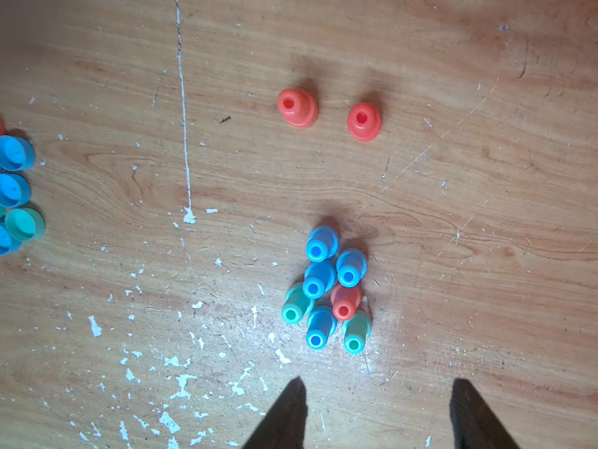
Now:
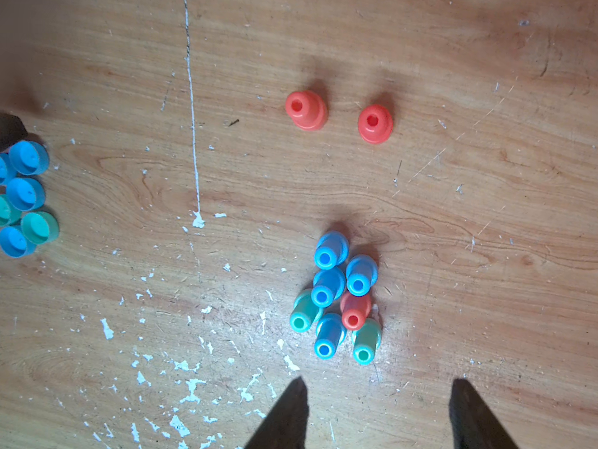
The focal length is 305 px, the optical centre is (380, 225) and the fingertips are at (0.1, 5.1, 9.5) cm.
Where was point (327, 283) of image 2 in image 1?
[318, 275]
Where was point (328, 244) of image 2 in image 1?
[319, 238]
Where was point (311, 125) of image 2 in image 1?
[302, 122]
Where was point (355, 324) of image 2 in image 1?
[346, 315]
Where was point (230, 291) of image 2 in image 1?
[221, 286]
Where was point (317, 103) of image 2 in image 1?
[308, 101]
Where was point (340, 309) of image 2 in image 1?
[331, 301]
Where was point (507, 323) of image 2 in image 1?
[490, 312]
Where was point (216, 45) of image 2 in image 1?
[207, 44]
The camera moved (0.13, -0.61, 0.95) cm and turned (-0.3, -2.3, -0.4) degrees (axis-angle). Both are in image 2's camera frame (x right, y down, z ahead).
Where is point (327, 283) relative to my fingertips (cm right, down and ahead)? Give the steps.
Match in image 1: (318, 275)
Lens distortion: small
Corrected for the turn = (318, 275) rotated by (0.3, 2.3, 0.4) degrees = (330, 273)
Shift in y = 273 - 283 = -10 px
Pixels from centre = 273 - 225 = 48 px
Depth = (focal length × move down - pixels from centre × move ahead) / shift = (305 × (-0.61) - 48 × 0.95) / (-10) = (-186.05 - 45.6) / (-10) = -231.65 / (-10) = 23.2 cm
Right of the camera ≈ -4.1 cm
Down from the camera ≈ 4.1 cm
Offset = (right, down, depth) - fingertips = (-4.1, 4.1, 23.2) - (0.1, 5.1, 9.5) = (-4.2, -1.0, 13.7) cm
Between the fingers? no
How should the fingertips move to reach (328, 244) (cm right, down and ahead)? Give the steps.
Match in image 1: (319, 238)
Lens distortion: small
Corrected for the turn = (319, 238) rotated by (0.3, 2.3, 0.4) degrees = (332, 236)
Shift in y = 236 - 244 = -8 px, too small to triangulate
Estimated depth ≈ 22.9 cm
Right of the camera = (x - centre x) × depth / focal length = (328 - 380) × 22.9 / 305 = -3.9 cm
Down from the camera = (y - centre y) × depth / focal length = (244 - 225) × 22.9 / 305 = 1.4 cm
Offset = (right, down, depth) - fingertips = (-3.9, 1.4, 22.9) - (0.1, 5.1, 9.5) = (-4.0, -3.7, 13.4) cm
Between the fingers? no
